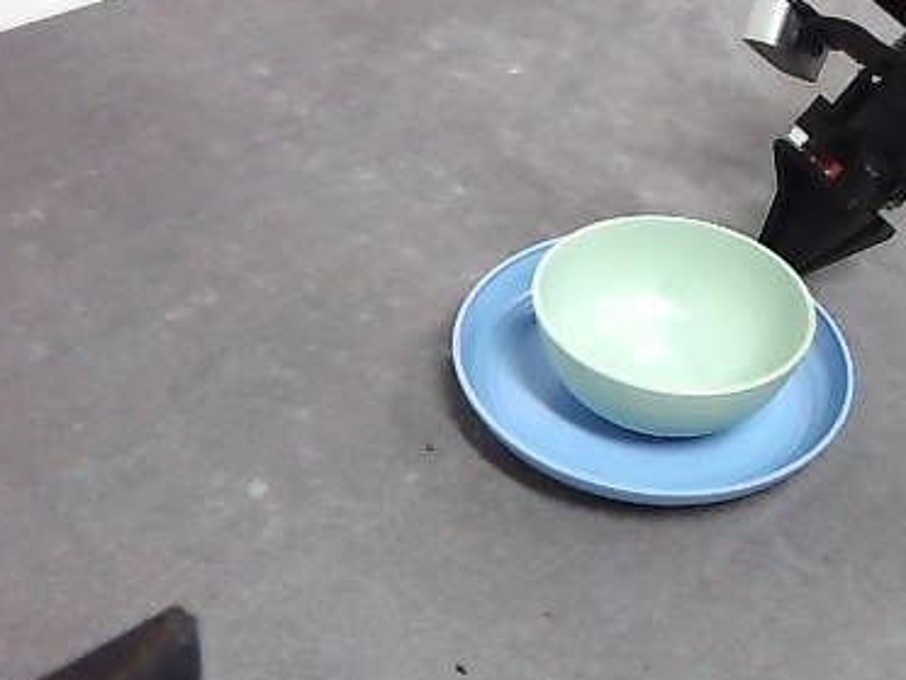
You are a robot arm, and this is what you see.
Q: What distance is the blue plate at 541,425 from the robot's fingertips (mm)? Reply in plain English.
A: It measures 407 mm.
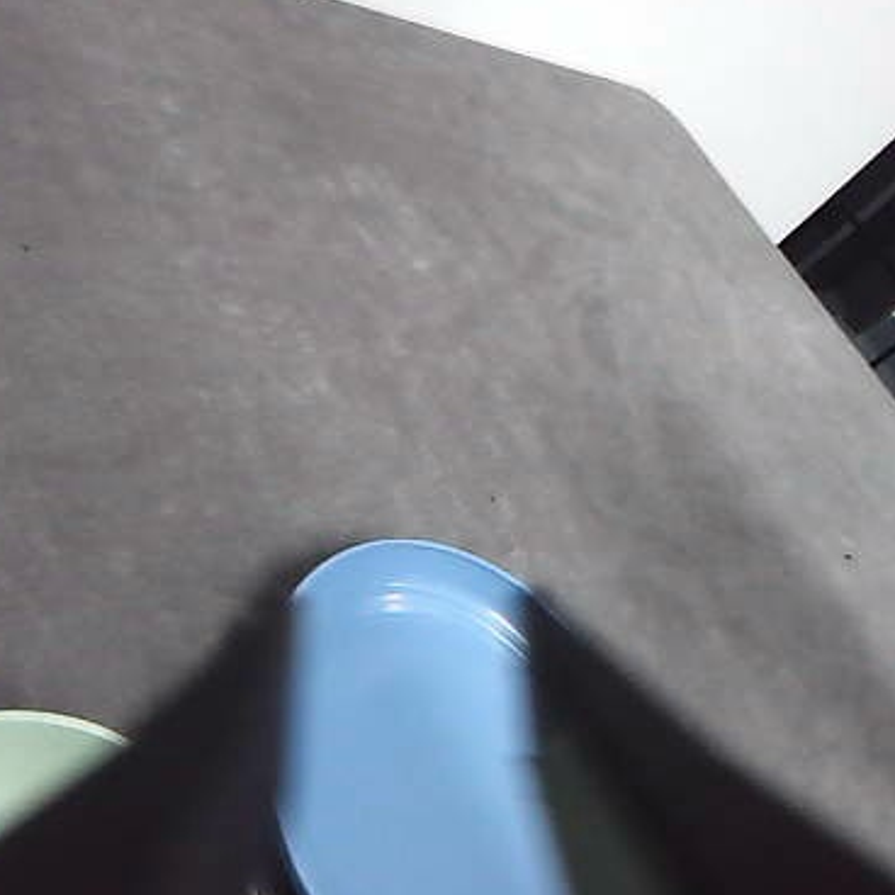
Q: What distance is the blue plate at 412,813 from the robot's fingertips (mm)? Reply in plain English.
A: It measures 324 mm.
